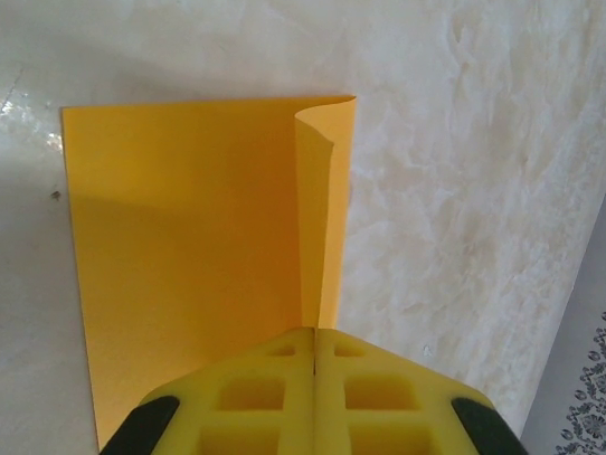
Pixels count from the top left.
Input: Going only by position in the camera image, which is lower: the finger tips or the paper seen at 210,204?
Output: the finger tips
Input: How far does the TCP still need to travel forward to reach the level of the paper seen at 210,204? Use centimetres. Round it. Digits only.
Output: 4
